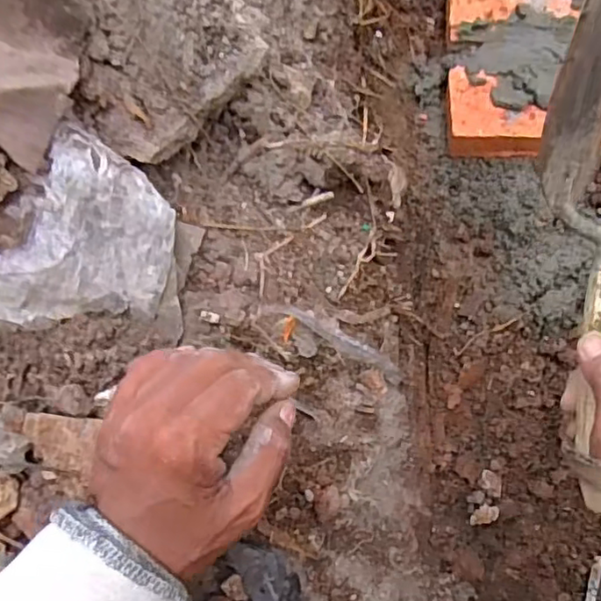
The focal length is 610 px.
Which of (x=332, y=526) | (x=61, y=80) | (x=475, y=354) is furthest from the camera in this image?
(x=475, y=354)

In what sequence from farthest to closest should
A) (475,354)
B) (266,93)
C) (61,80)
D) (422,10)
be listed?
(422,10), (475,354), (266,93), (61,80)

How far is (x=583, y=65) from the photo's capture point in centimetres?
33.2

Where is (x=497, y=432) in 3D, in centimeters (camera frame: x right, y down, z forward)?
(19.3, 12.8, 55.6)

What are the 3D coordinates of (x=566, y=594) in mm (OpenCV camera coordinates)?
(250, 277, 506)

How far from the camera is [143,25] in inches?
15.02

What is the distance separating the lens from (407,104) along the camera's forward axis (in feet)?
2.11

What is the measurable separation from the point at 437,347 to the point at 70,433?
33.7 cm

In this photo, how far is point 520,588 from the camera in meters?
0.52

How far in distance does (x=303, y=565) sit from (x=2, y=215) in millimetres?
288

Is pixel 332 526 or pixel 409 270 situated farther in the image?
pixel 409 270

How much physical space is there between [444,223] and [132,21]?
338 mm

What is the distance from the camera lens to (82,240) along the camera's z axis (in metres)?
0.35

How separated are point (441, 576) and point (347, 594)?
0.12 m

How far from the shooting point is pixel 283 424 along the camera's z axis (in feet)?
1.05

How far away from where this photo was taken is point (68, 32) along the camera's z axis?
0.36 m

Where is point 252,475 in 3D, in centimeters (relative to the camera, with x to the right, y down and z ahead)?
(-2.2, 8.8, 29.9)

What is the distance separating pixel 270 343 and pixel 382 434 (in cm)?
12.5

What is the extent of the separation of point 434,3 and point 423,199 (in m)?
0.21

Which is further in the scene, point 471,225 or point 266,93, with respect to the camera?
point 471,225

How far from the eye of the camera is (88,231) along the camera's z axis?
35.5 centimetres

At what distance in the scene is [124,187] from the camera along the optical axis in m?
0.36
